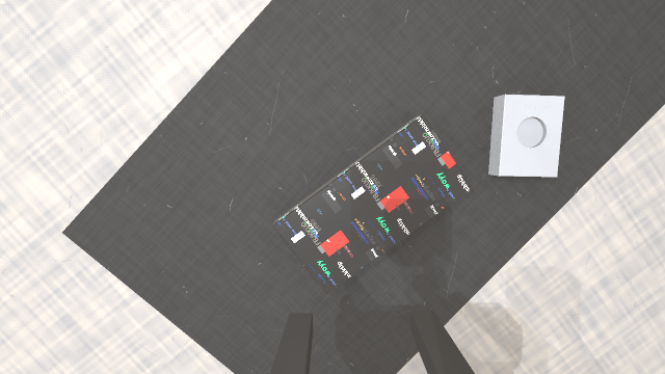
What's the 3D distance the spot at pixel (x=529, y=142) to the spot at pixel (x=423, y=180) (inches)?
3.5 in
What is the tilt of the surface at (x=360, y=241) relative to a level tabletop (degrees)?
0 degrees
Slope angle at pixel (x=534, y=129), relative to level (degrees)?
0 degrees
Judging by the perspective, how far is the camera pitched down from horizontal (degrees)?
83 degrees
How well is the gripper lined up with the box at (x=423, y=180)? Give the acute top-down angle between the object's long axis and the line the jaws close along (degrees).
35 degrees
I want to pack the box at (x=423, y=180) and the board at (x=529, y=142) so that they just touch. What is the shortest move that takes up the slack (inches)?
0.9 in
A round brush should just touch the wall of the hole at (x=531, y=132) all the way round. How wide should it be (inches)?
0.9 in
